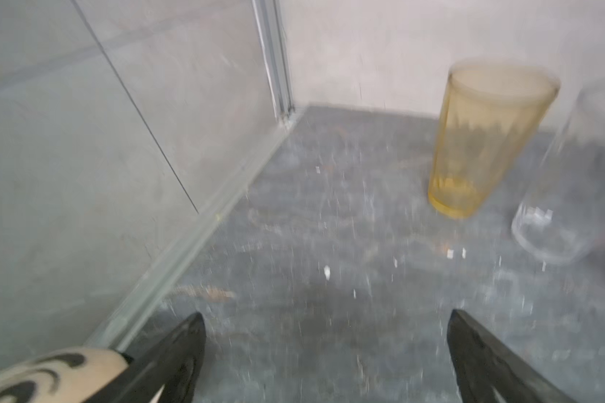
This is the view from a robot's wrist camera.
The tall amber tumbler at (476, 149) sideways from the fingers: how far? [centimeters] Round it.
14 cm right

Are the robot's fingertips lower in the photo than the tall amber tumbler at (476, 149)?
yes

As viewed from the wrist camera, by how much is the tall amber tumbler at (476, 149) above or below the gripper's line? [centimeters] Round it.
2 cm up

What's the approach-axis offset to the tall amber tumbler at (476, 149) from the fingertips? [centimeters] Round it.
15 cm

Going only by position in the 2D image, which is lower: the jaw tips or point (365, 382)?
point (365, 382)

